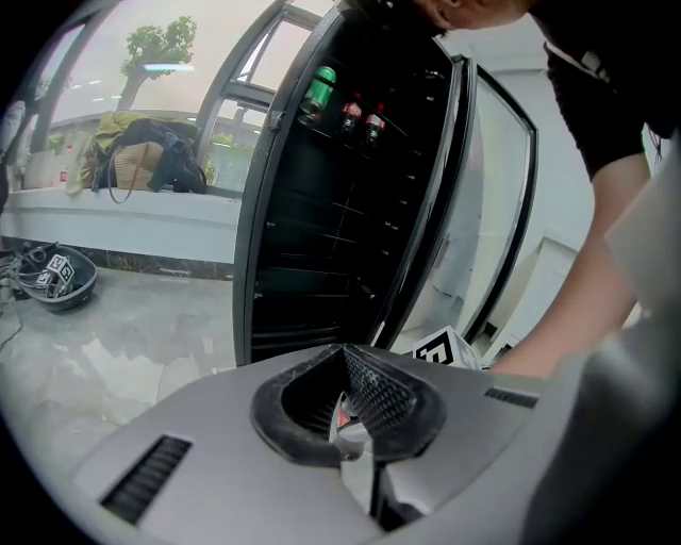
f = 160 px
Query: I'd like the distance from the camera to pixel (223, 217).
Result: 59 cm
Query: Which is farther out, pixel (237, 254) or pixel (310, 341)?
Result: Pixel (310, 341)
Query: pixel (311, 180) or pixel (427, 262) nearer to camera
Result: Pixel (427, 262)
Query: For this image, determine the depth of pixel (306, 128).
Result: 37 cm
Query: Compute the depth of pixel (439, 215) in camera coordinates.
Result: 34 cm
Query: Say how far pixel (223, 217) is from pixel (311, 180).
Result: 43 cm
